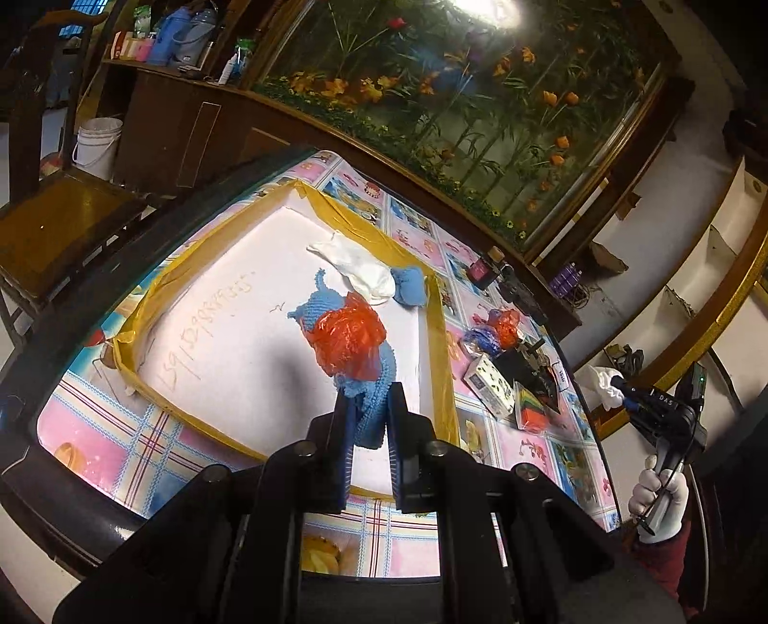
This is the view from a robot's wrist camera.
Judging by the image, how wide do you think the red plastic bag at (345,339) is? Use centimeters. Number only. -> 3.2
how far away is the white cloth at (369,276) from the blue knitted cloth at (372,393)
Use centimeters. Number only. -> 21.6
